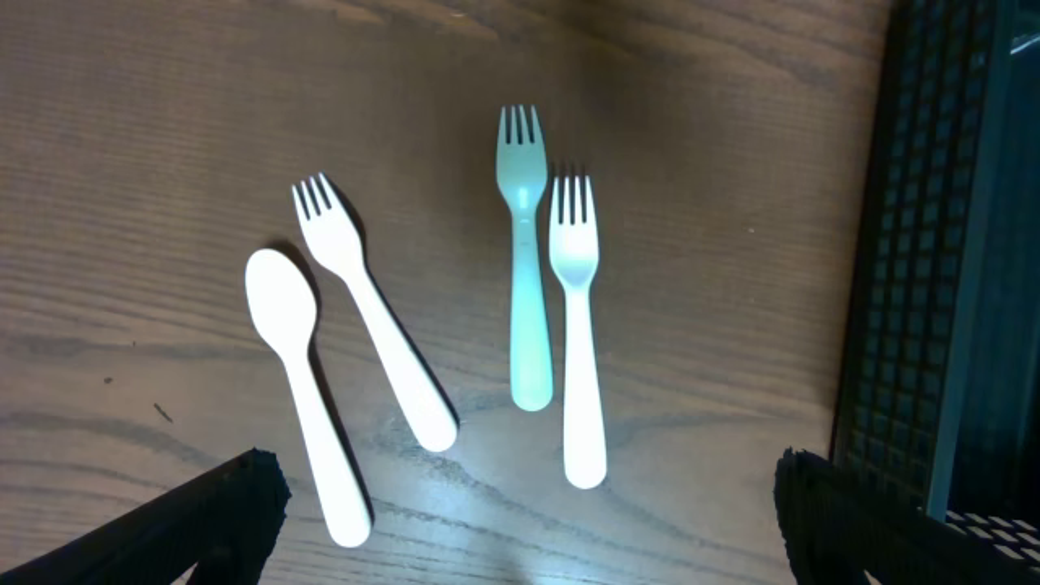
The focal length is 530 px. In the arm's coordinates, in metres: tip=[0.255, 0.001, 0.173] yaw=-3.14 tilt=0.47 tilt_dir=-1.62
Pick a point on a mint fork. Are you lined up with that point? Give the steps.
Mint fork: at (522, 168)
Spot straight below the gripper: (513, 363)
Gap right in the image ~ 0.003 m
Gap up in the image ~ 0.101 m
Image right, in the arm's axes = (cos(yaw), sin(yaw)) = (cos(-3.14), sin(-3.14)) = (-1.000, -0.002)
Image up, in the arm's axes = (-sin(yaw), cos(yaw)) = (0.002, -1.000)
Move = gap right * image right + gap up * image up = 0.003 * (-1.000, -0.002) + 0.101 * (0.002, -1.000) = (-0.003, -0.101) m
Goal = tip + move = (0.255, 0.001) + (-0.003, -0.101) = (0.252, -0.100) m
Distance to move = sqrt((-0.003)**2 + (-0.101)**2) = 0.101 m
Lined up (within 0.02 m)? 0.101 >= 0.02, so no
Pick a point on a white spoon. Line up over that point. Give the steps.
White spoon: at (283, 307)
Spot straight below the gripper: (513, 363)
Gap right in the image ~ -0.120 m
Gap up in the image ~ 0.028 m
Image right, in the arm's axes = (cos(yaw), sin(yaw)) = (cos(-3.14), sin(-3.14)) = (-1.000, -0.002)
Image up, in the arm's axes = (-sin(yaw), cos(yaw)) = (0.002, -1.000)
Move = gap right * image right + gap up * image up = -0.120 * (-1.000, -0.002) + 0.028 * (0.002, -1.000) = (0.120, -0.028) m
Goal = tip + move = (0.255, 0.001) + (0.120, -0.028) = (0.375, -0.027) m
Distance to move = sqrt(0.120**2 + (-0.028)**2) = 0.123 m
Lined up before the move (within 0.02 m)? 0.123 >= 0.02, so no
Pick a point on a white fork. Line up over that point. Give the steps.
White fork: at (330, 233)
Spot straight below the gripper: (513, 363)
Gap right in the image ~ -0.095 m
Gap up in the image ~ 0.066 m
Image right, in the arm's axes = (cos(yaw), sin(yaw)) = (cos(-3.14), sin(-3.14)) = (-1.000, -0.002)
Image up, in the arm's axes = (-sin(yaw), cos(yaw)) = (0.002, -1.000)
Move = gap right * image right + gap up * image up = -0.095 * (-1.000, -0.002) + 0.066 * (0.002, -1.000) = (0.095, -0.066) m
Goal = tip + move = (0.255, 0.001) + (0.095, -0.066) = (0.350, -0.065) m
Distance to move = sqrt(0.095**2 + (-0.066)**2) = 0.116 m
Lined up before the move (within 0.02 m)? 0.116 >= 0.02, so no
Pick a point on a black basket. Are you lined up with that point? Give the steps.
Black basket: at (936, 429)
Spot straight below the gripper: (513, 363)
Gap right in the image ~ 0.166 m
Gap up in the image ~ -0.017 m
Image right, in the arm's axes = (cos(yaw), sin(yaw)) = (cos(-3.14), sin(-3.14)) = (-1.000, -0.002)
Image up, in the arm's axes = (-sin(yaw), cos(yaw)) = (0.002, -1.000)
Move = gap right * image right + gap up * image up = 0.166 * (-1.000, -0.002) + (-0.017) * (0.002, -1.000) = (-0.166, 0.017) m
Goal = tip + move = (0.255, 0.001) + (-0.166, 0.017) = (0.089, 0.018) m
Distance to move = sqrt((-0.166)**2 + 0.017**2) = 0.167 m
Lined up (within 0.02 m)? 0.167 >= 0.02, so no
